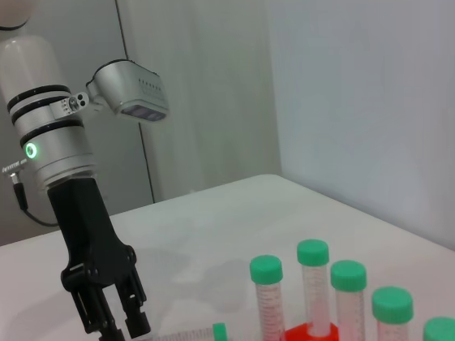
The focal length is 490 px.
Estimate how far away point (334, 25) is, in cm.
68.9
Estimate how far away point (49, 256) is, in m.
0.67
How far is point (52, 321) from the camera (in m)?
0.52
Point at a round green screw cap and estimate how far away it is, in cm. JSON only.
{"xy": [392, 302], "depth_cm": 26.7}
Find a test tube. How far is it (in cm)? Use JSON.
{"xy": [313, 251], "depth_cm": 33.1}
